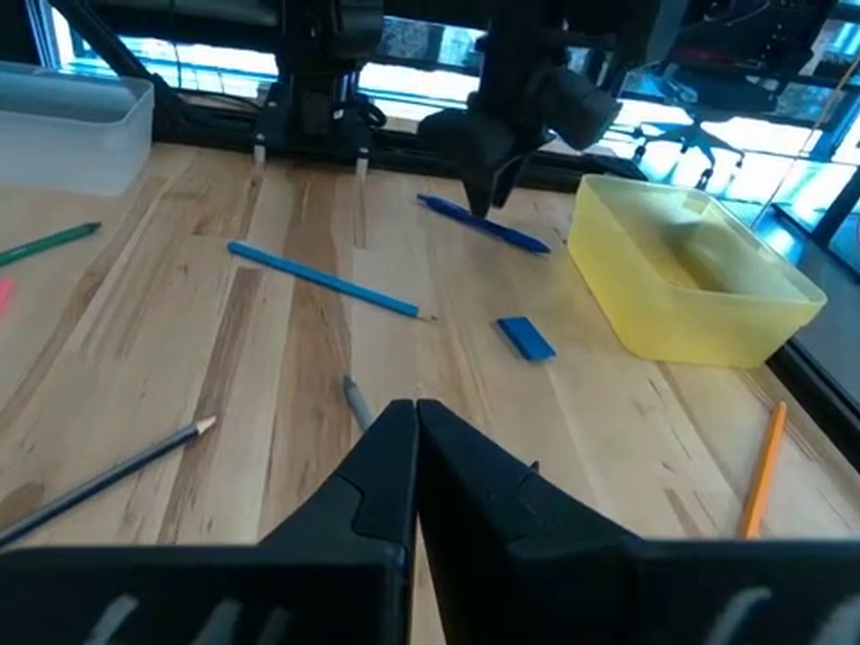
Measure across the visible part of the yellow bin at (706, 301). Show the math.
True size: about 19.5 cm
Edge pixels: (578, 193), (767, 356)
Apparent size = sqrt((767 - 578)^2 + (356 - 193)^2) = 250 px
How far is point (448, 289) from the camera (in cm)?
46.6
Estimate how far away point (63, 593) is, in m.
0.035
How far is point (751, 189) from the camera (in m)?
3.349
